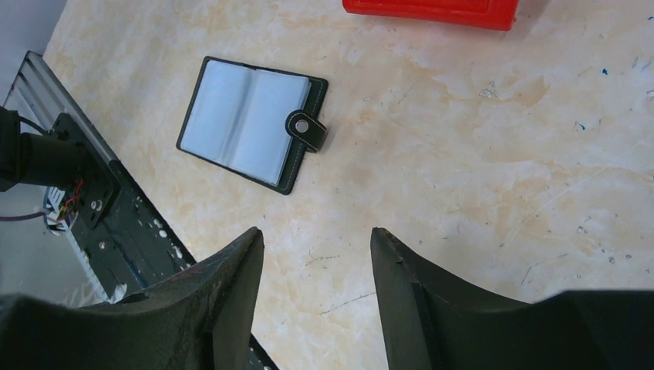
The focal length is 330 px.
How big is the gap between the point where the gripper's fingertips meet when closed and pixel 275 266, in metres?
0.151

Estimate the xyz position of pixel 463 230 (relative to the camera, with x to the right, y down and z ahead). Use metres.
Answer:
(0.090, 0.028, 0.220)

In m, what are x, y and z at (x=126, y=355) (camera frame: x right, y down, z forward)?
(-0.031, 0.026, 0.051)

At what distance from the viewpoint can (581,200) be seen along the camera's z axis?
19.2 cm

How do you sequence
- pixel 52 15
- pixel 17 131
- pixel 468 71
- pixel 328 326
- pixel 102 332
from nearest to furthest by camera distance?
pixel 102 332
pixel 468 71
pixel 328 326
pixel 17 131
pixel 52 15

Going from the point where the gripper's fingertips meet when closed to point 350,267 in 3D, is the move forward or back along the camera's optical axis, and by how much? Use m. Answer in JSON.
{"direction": "forward", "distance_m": 0.105}

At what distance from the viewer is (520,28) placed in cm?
21.8

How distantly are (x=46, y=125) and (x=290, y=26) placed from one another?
1.524 ft

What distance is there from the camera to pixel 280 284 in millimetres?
282

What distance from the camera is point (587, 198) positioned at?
0.626ft

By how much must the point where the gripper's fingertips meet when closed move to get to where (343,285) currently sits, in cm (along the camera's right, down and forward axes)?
(1.6, 5.5, 10.6)

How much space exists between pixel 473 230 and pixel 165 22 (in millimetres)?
419

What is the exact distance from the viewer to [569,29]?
205 millimetres

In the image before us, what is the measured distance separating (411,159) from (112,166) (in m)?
0.378

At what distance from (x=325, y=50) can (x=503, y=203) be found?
19.0cm

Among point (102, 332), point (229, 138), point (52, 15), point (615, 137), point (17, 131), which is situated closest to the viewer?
point (102, 332)

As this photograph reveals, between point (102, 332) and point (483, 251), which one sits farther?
point (483, 251)

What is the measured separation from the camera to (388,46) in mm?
262

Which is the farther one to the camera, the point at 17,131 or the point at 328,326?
the point at 17,131

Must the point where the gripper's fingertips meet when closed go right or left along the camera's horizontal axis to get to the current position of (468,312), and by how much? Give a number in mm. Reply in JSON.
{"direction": "right", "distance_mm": 27}

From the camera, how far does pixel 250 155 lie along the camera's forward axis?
304 millimetres

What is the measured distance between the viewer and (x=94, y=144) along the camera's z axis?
439mm

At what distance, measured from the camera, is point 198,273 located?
0.092 metres

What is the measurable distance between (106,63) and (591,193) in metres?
0.560

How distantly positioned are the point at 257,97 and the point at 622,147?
0.268 meters

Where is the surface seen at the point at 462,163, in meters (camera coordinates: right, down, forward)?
(0.092, -0.016, 0.225)
